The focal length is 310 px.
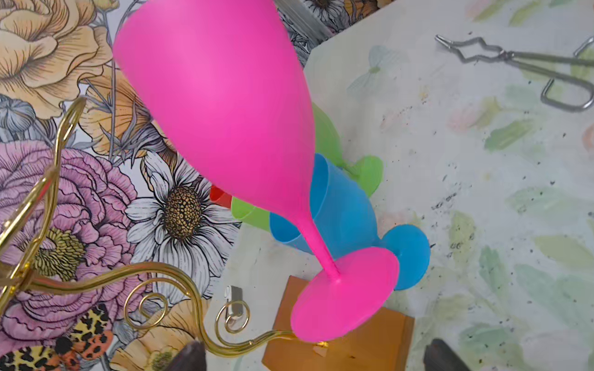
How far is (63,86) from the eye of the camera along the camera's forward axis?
0.582 metres

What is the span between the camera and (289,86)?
153mm

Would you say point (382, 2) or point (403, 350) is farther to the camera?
point (382, 2)

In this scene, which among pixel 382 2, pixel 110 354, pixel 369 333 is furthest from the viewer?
pixel 382 2

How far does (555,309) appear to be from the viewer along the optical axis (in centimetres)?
23.6

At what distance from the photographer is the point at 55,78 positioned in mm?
576

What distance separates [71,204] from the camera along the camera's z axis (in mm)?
586

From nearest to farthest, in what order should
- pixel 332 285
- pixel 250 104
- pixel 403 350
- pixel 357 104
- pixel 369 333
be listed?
1. pixel 250 104
2. pixel 332 285
3. pixel 403 350
4. pixel 369 333
5. pixel 357 104

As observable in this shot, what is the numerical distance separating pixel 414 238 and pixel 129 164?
1.809 ft

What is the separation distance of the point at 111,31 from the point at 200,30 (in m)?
0.622

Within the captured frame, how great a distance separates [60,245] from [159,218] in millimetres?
163

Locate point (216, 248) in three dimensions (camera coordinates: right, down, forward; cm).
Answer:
(-18.2, 13.4, 73.0)

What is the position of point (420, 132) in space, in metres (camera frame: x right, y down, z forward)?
(0.173, -0.069, 0.424)

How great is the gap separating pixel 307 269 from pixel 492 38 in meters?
0.399

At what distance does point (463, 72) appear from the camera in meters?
0.408

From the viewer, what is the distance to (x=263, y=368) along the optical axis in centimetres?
47.4

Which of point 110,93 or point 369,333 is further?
point 110,93

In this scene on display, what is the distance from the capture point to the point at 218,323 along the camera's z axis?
63.3 cm

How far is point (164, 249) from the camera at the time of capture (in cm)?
67.0

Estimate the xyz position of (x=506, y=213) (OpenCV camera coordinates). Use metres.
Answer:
(0.206, 0.025, 0.294)

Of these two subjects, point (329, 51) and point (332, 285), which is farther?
point (329, 51)

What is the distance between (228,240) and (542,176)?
621 millimetres

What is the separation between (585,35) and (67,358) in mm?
872
